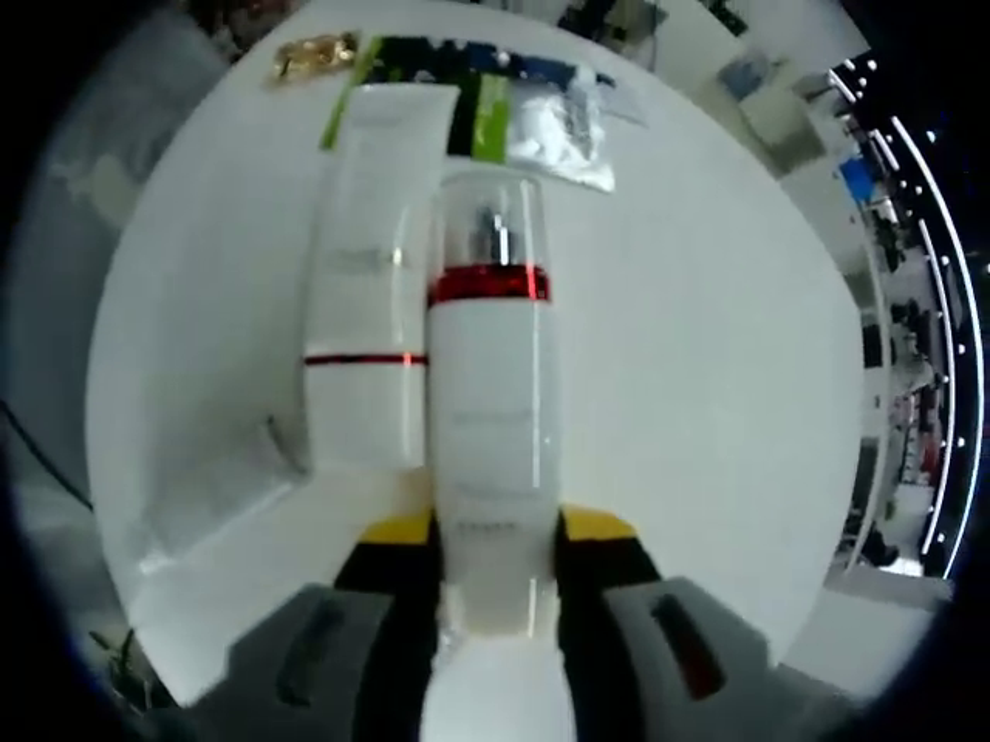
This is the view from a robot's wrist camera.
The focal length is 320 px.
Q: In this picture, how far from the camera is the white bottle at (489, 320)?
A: ~9.3 cm
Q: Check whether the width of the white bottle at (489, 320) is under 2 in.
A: yes
